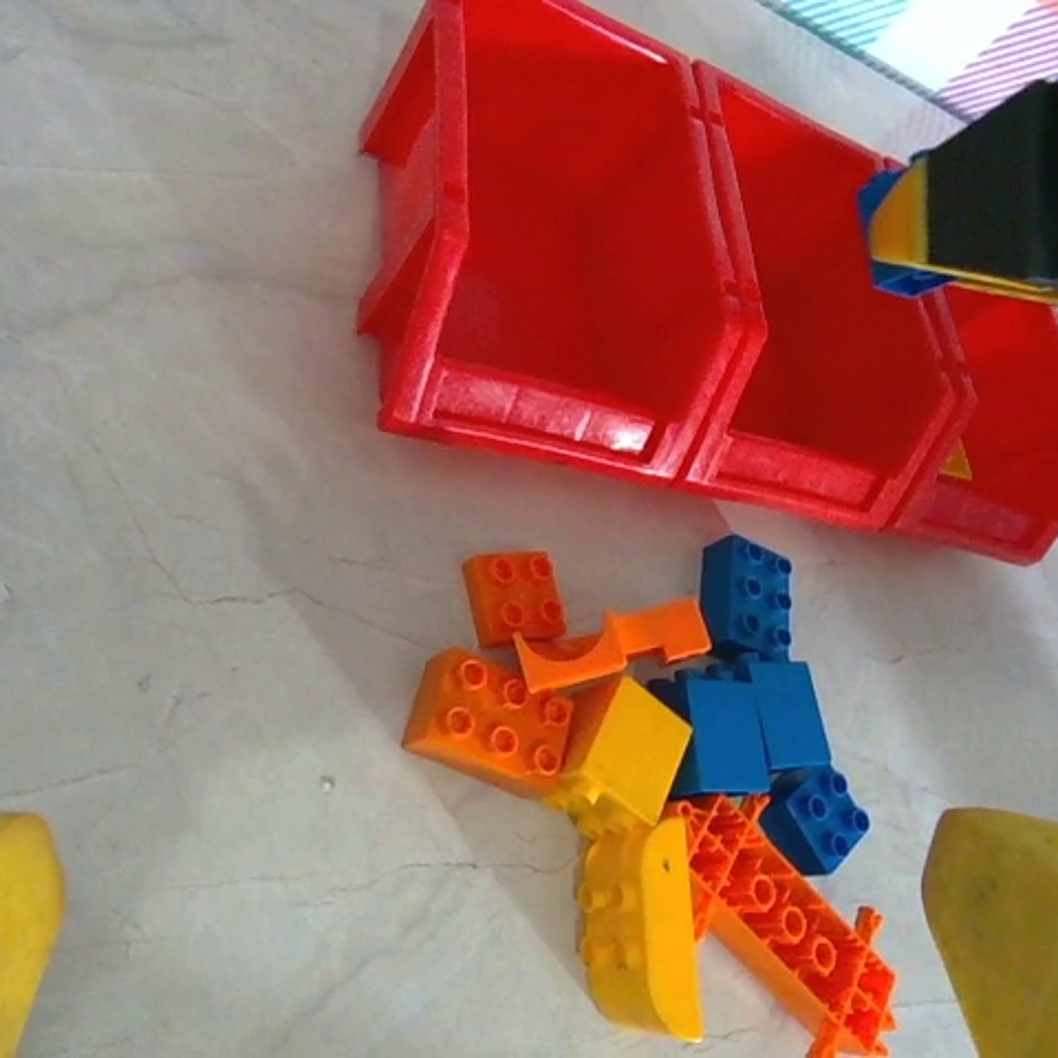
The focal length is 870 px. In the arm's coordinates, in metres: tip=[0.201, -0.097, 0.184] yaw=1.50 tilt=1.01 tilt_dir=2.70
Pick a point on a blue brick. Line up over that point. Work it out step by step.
Blue brick: at (743, 574)
Spot straight below the gripper: (170, 915)
Offset right in the image ≈ 0.201 m
Offset up in the image ≈ 0.129 m
Image right, in the arm's axes = (cos(yaw), sin(yaw)) = (cos(1.50), sin(1.50)) = (0.071, 0.997)
Image up, in the arm's axes = (-sin(yaw), cos(yaw)) = (-0.997, 0.071)
Move = offset right × image right + offset up × image up = 0.201 × (0.071, 0.997) + 0.129 × (-0.997, 0.071) = (-0.114, 0.210) m
Goal = tip + move = (0.201, -0.097) + (-0.114, 0.210) = (0.087, 0.113) m
Length of the move = √((-0.114)² + 0.210²) = 0.239 m
Already lined up (within 0.02 m)? 0.239 ≥ 0.02, so no
